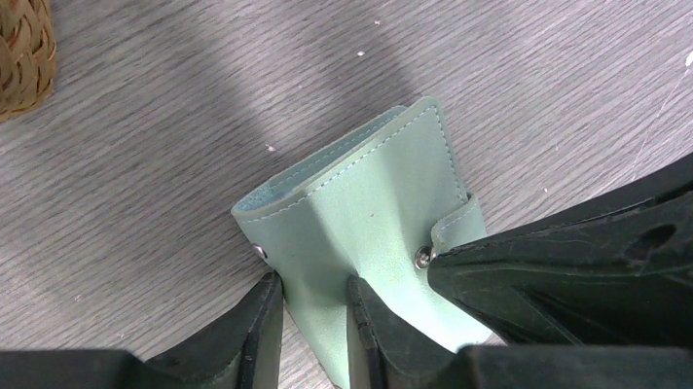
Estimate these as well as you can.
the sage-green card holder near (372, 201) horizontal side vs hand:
right
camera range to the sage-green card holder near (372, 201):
137 millimetres
